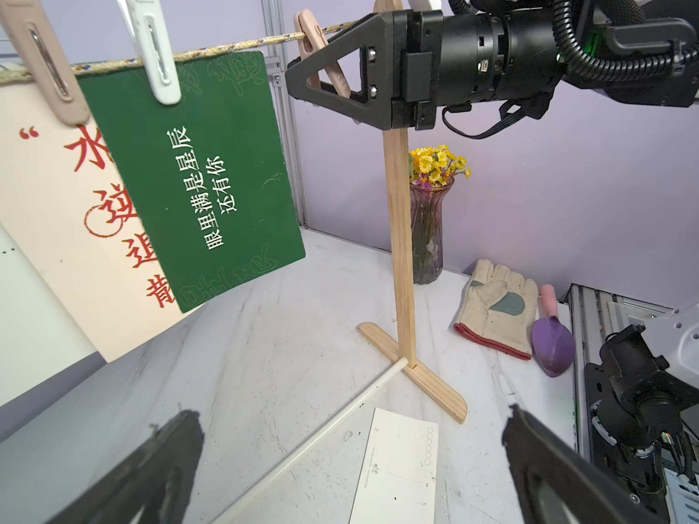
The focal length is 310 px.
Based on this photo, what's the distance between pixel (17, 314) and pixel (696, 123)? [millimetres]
~796 mm
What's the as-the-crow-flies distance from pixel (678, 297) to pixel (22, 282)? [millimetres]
~910 mm
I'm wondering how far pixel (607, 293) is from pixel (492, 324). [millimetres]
~289 mm
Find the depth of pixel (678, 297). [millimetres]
~576 mm
